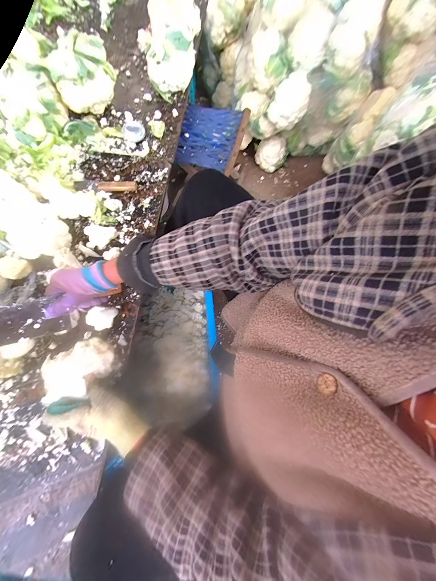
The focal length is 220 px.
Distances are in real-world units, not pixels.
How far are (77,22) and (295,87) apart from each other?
38.86 inches

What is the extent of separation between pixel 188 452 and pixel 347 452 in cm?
27.7

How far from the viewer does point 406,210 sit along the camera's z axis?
0.146 m

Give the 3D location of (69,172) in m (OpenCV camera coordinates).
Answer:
(-0.426, -0.338, 0.634)

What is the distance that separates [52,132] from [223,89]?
1069 mm

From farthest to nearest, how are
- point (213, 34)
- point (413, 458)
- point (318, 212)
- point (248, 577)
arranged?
1. point (213, 34)
2. point (248, 577)
3. point (318, 212)
4. point (413, 458)

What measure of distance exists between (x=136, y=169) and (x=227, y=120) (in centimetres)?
46.8

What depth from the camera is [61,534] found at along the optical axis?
40.3cm

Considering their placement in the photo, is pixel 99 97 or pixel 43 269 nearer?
pixel 43 269

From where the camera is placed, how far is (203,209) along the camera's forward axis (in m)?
0.474

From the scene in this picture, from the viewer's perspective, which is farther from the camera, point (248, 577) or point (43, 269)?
point (43, 269)

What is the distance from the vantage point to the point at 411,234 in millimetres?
150

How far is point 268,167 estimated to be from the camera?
1.108m

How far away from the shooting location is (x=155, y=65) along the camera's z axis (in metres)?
0.698

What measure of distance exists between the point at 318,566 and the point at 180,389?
50.7cm

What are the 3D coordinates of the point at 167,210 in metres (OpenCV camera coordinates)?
(-0.239, -0.375, 1.040)

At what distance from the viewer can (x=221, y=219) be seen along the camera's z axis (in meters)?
0.328

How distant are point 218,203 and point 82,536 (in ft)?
2.105

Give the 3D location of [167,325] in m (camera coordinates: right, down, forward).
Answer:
(-0.169, 0.119, 0.743)

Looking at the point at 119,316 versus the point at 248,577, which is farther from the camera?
the point at 119,316

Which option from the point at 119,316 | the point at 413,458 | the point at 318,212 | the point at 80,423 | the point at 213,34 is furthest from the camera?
the point at 213,34

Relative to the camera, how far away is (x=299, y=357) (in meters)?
0.237

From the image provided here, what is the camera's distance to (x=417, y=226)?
146 millimetres
